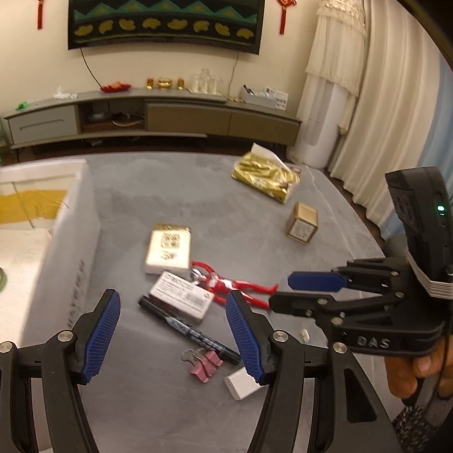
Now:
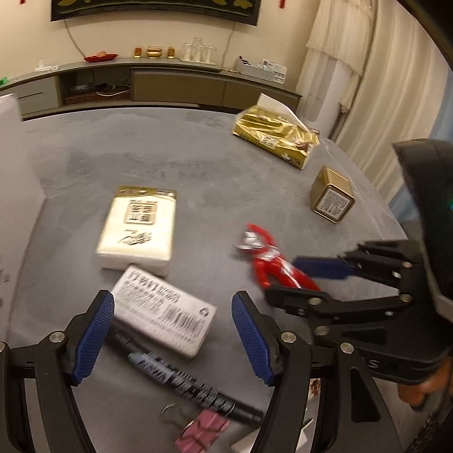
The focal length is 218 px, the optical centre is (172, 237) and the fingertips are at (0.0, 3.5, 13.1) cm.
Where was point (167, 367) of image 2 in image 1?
[186, 325]
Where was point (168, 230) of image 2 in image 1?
[186, 251]
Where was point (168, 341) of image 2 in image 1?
[187, 310]
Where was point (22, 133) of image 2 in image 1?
[90, 188]
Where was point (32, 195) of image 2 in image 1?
[95, 227]
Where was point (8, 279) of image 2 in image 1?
[86, 279]
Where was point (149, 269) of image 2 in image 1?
[175, 273]
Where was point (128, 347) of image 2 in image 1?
[164, 314]
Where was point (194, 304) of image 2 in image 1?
[201, 291]
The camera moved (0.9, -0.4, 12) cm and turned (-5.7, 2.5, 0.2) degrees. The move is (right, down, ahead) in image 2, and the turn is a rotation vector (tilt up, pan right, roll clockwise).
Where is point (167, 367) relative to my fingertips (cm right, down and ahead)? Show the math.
In image 1: (186, 325)
Lens distortion: too large to triangulate
Depth by eye ≈ 11.3 cm
Right of the camera ≈ -0.3 cm
Down from the camera ≈ 7.8 cm
Offset = (right, down, depth) − fingertips = (-0.3, 7.8, 11.3) − (0.0, 3.5, 13.1) = (-0.3, 4.3, -1.8) cm
Would closing now pinch that exact spot? no
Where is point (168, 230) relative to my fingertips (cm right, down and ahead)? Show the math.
In image 1: (186, 251)
Lens distortion: small
With the camera's turn undone = (186, 251) rotated by (5.7, -2.5, -0.2) degrees = (176, 229)
Disparity in x = 176 − 168 = 8 px, too small to triangulate
Depth by eye ≈ 16.0 cm
Right of the camera = (x − centre x) × depth / focal length = (168 − 172) × 16.0 / 218 = -0.3 cm
Down from the camera = (y − centre y) × depth / focal length = (230 − 237) × 16.0 / 218 = -0.5 cm
Offset = (right, down, depth) − fingertips = (-0.3, -0.5, 16.0) − (0.0, 3.5, 13.1) = (-0.3, -4.0, 2.9) cm
Would closing now pinch that exact spot? no
